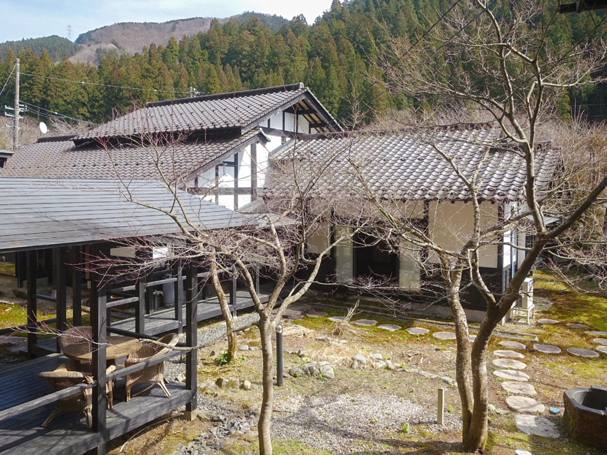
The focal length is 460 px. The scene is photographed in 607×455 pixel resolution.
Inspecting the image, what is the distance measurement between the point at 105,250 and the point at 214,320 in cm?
333

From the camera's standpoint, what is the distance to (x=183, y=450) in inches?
213

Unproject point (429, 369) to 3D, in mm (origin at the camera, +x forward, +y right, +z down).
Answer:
(8169, 2233, 2522)

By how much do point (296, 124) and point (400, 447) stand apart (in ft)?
42.6

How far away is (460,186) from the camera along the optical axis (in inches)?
436

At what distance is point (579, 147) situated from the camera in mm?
13157

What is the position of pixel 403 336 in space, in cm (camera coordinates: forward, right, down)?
(1018, 221, 242)

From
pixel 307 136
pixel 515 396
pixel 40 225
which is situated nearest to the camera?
pixel 40 225

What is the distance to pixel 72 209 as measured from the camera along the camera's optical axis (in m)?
5.52

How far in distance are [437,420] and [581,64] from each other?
15.2ft

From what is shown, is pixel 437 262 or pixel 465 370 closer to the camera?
pixel 465 370

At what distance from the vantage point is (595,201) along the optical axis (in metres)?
3.85

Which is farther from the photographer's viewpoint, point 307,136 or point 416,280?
point 307,136

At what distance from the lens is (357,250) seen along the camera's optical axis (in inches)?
524

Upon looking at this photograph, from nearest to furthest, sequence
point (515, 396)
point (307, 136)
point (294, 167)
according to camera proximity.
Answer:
1. point (294, 167)
2. point (515, 396)
3. point (307, 136)

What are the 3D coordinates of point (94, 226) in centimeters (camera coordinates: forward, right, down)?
(516, -240, -1)

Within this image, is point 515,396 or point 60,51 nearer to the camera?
point 515,396

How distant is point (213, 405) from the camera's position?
664 centimetres

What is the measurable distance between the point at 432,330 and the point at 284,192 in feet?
15.4

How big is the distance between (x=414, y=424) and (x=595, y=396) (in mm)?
2471

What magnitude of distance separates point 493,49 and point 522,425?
192 inches

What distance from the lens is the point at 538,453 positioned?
549 cm

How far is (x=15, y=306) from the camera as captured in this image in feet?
41.4
